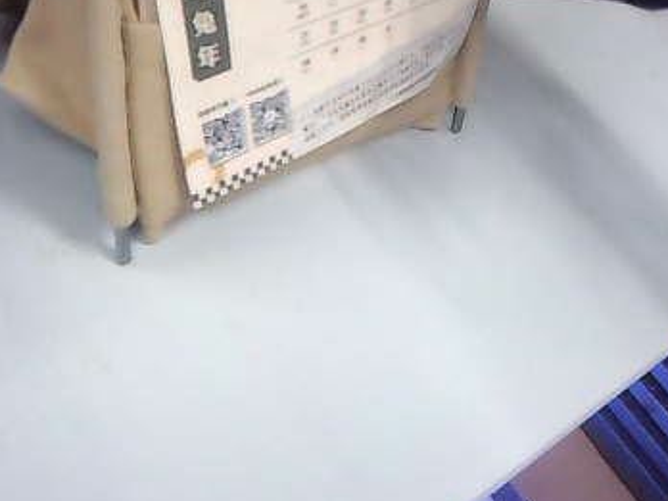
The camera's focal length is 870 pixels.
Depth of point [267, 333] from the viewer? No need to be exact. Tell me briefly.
About 0.31 metres from the camera.
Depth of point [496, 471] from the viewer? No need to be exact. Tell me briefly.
About 0.32 metres from the camera.
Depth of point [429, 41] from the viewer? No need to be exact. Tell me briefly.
About 0.34 metres from the camera.
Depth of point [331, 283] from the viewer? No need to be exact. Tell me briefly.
About 0.34 metres from the camera.
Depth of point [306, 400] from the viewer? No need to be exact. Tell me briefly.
About 0.30 metres from the camera.
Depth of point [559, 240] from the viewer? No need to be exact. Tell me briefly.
About 0.40 metres from the camera.
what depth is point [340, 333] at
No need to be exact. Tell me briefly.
Maybe 0.32 metres.
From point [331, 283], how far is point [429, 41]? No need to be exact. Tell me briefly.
About 0.10 metres, straight-line.
